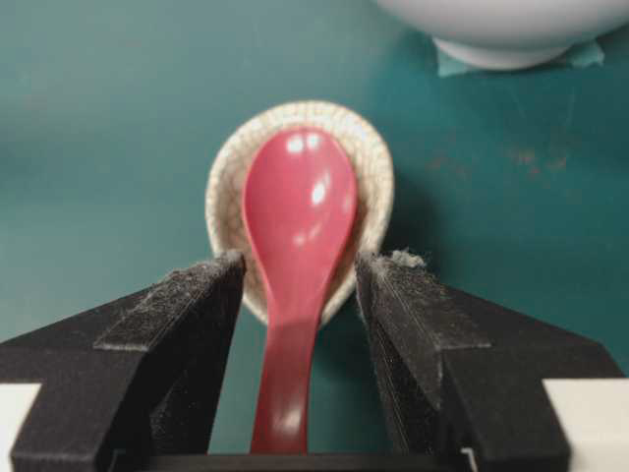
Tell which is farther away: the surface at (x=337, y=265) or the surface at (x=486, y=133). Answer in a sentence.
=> My answer is the surface at (x=486, y=133).
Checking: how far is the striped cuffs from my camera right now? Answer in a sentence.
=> I can't see the striped cuffs here.
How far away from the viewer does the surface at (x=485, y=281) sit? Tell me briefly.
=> Depth: 210 millimeters.
